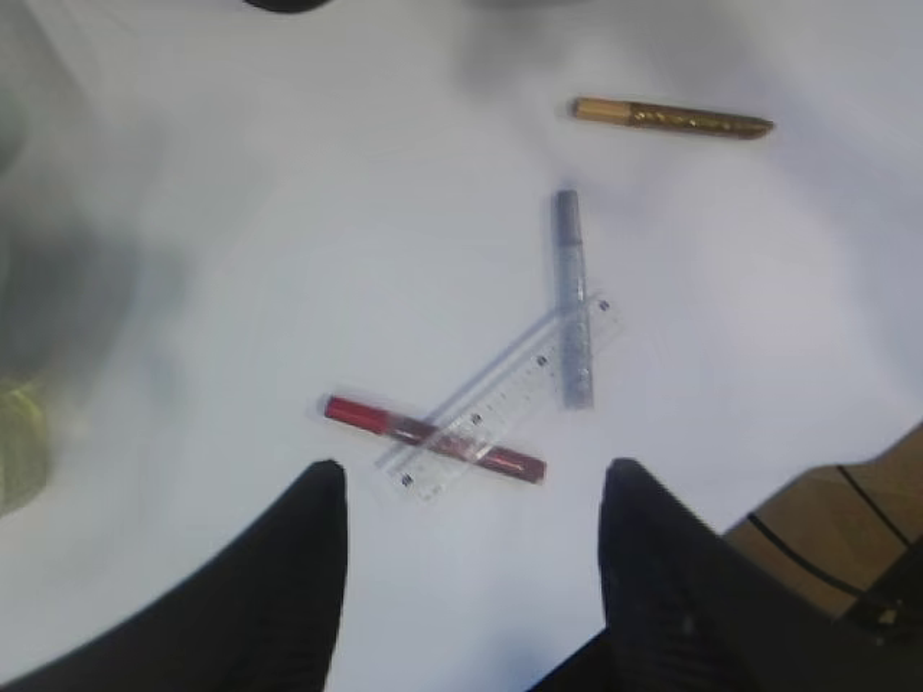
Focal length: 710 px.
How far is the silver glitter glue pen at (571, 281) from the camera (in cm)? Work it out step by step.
True span ≈ 12.7 cm
Edge pixels: (566, 190), (579, 408)
Span in the image = sqrt((579 - 566)^2 + (408 - 190)^2) = 218 px
Distance = focal length * true span / span in the image = 710 * 12.7 / 218 = 41.4 cm
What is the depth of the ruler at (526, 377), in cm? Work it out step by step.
True span ≈ 16.7 cm
Edge pixels: (392, 487), (613, 307)
Span in the image = sqrt((613 - 392)^2 + (487 - 307)^2) = 285 px
Distance = focal length * true span / span in the image = 710 * 16.7 / 285 = 41.6 cm
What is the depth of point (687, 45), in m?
0.45
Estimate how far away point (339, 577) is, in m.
0.11
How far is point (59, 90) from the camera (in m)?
0.37
